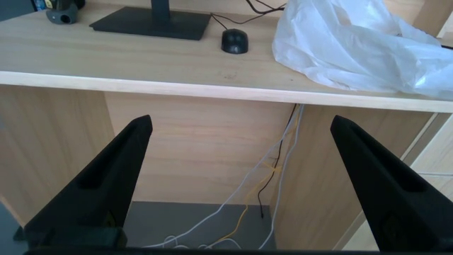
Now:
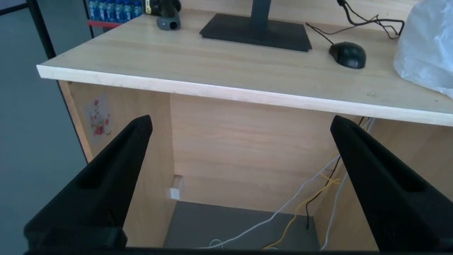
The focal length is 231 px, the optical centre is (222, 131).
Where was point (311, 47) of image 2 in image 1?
[202, 36]
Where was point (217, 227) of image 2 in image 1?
[172, 223]
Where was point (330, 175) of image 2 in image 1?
[275, 163]
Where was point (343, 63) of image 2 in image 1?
[226, 49]
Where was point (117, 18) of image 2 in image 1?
hidden
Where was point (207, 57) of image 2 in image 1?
[85, 47]
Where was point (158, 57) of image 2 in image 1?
[31, 48]
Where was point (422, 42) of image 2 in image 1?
[286, 25]
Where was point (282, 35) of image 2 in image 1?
[179, 25]
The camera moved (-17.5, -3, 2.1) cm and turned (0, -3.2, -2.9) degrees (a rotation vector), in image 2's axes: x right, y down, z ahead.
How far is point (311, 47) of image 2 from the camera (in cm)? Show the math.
Same point in image 1: (202, 36)
Lens distortion: small
Corrected for the turn = (202, 36) rotated by (0, 3.2, 2.9) degrees = (220, 36)
Parallax in x = 220 - 311 = -91 px
Pixels from centre = 220 - 222 = -2 px
Depth = (focal length · move right - pixels from centre · move ahead) / parallax = (231 · (-17.5) - (-2) · 2.1) / (-91) = (-4042.5 - (-4.2)) / (-91) = -4038.3 / (-91) = 44.4 cm
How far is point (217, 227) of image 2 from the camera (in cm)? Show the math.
Same point in image 1: (172, 223)
Lens distortion: small
Corrected for the turn = (172, 223) rotated by (0, 3.2, 2.9) degrees = (181, 220)
Parallax in x = 181 - 217 = -36 px
Pixels from centre = 181 - 222 = -41 px
Depth = (focal length · move right - pixels from centre · move ahead) / parallax = (231 · (-17.5) - (-41) · 2.1) / (-36) = (-4042.5 - (-86.1)) / (-36) = -3956.4 / (-36) = 109.9 cm
